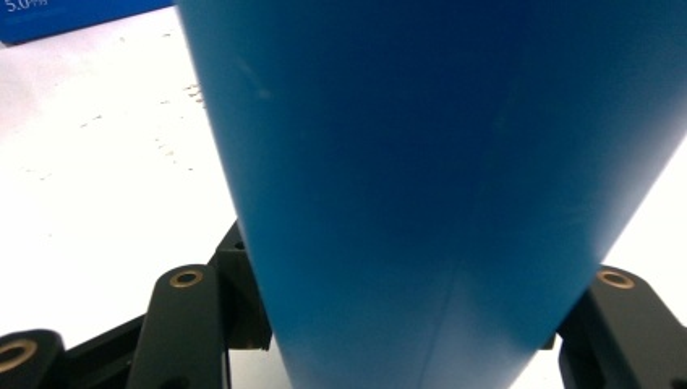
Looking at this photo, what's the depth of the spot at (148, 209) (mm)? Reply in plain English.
It's 182mm away.
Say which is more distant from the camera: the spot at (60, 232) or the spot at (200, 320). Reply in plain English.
Looks like the spot at (60, 232).
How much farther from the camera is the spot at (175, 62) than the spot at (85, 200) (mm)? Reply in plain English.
The spot at (175, 62) is farther by 115mm.
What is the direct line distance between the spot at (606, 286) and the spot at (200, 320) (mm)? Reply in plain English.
Close to 78mm.
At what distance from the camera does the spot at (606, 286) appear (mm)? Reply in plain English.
The spot at (606, 286) sits about 69mm away.
